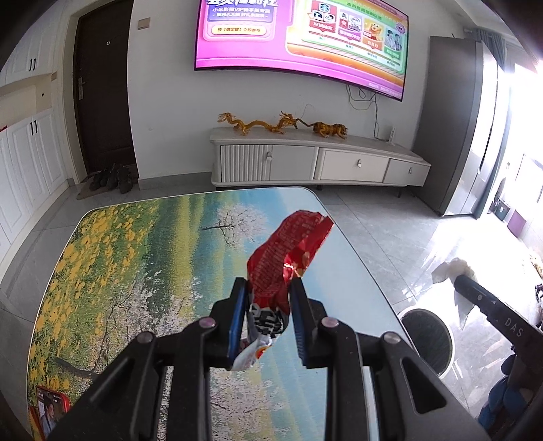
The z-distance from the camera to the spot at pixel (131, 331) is 7.7 inches.
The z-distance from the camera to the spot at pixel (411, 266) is 37.1 inches.
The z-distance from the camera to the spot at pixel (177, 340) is 2.7 inches.
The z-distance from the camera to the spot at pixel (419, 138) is 58.2 inches.
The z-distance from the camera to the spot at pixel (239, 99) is 43.8 inches.
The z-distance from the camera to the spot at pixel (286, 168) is 47.5 inches.
